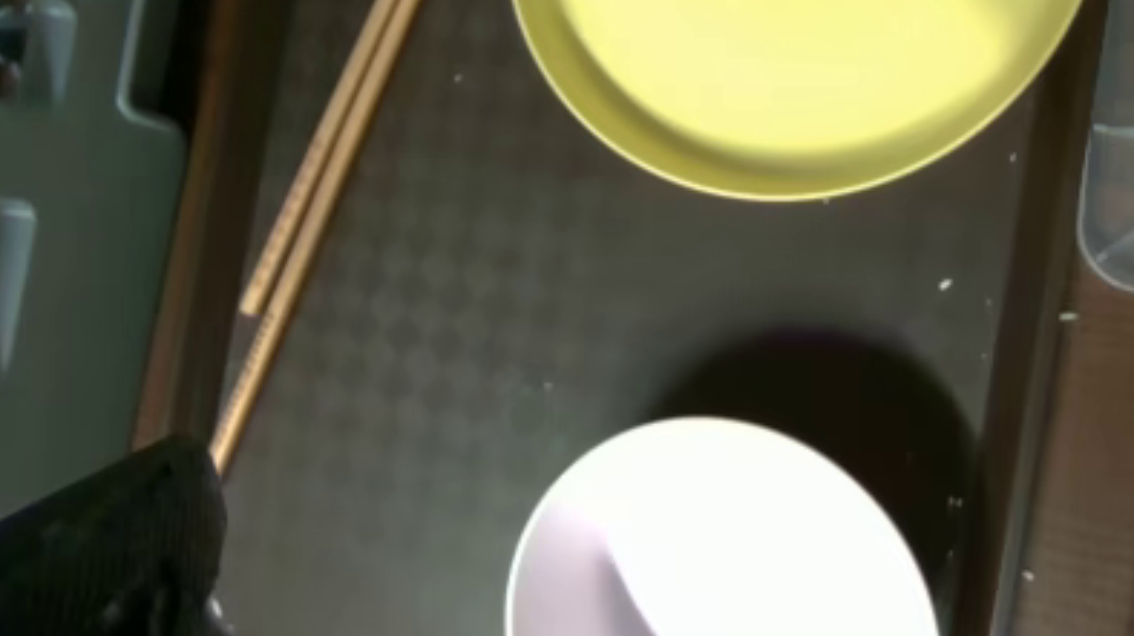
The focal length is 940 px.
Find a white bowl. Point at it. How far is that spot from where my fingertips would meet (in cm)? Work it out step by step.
Where the fingertips would meet: pixel (666, 526), depth ~ 9.5 cm
White bowl: pixel (718, 585), depth ~ 29.2 cm
Ahead = object depth - fingertip depth = 29.2 - 9.5 = 19.7 cm
Right of the fingertips ~ 1.6 cm
Down from the fingertips ~ 9.2 cm
Straight-line distance = sqrt(ahead**2 + right**2 + down**2) = sqrt(19.7**2 + 1.6**2 + 9.2**2) = 21.8 cm
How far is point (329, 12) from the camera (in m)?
0.355
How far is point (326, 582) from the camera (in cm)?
33.8
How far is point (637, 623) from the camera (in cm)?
29.6
